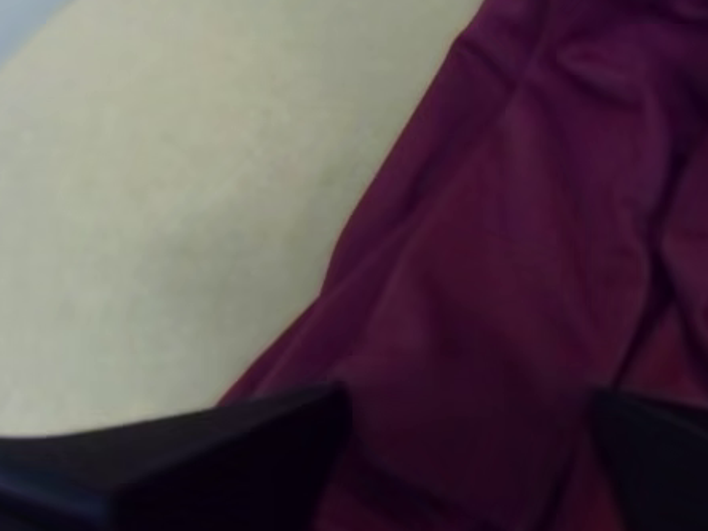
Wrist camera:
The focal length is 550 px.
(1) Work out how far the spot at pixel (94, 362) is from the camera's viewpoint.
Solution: 16.6cm
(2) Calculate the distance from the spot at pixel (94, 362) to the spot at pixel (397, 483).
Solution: 10.9cm
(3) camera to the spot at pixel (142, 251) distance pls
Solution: 18.0cm
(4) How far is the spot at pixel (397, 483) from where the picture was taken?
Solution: 11.7cm
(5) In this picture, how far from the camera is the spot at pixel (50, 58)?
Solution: 23.6cm
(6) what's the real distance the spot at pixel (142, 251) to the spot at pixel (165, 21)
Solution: 12.0cm
